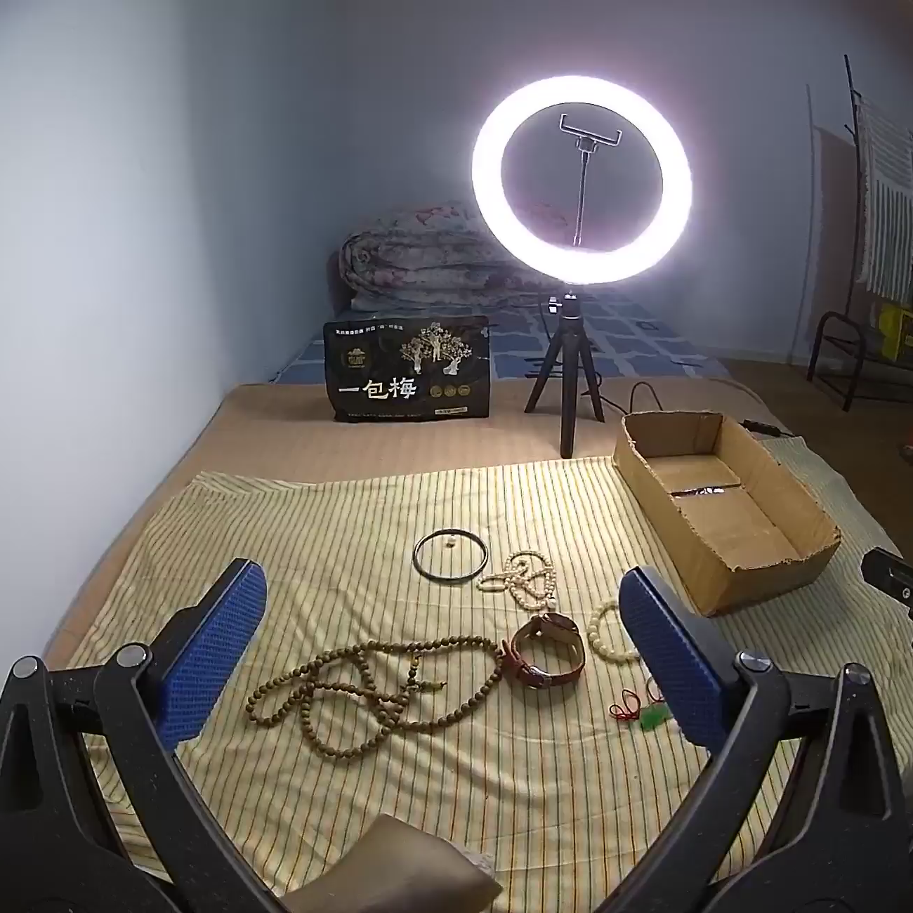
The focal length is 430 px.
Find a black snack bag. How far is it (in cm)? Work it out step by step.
Position in the image: (409, 369)
Edges: (323, 369), (489, 364)
Size in pixels = √((489 - 323)² + (369 - 364)²) = 166 px
Real size ≈ 23.7 cm
Depth = focal length · real size / size in pixels = 430 · 23.7 / 166 = 61.4 cm
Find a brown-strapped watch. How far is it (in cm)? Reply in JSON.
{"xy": [546, 650], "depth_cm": 30.2}
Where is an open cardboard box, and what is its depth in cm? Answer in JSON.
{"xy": [725, 520], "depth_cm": 39.4}
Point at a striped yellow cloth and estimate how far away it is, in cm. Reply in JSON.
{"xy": [367, 794], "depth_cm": 21.0}
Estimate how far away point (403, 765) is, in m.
0.23
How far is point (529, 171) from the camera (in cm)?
144.2
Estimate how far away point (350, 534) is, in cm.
43.0
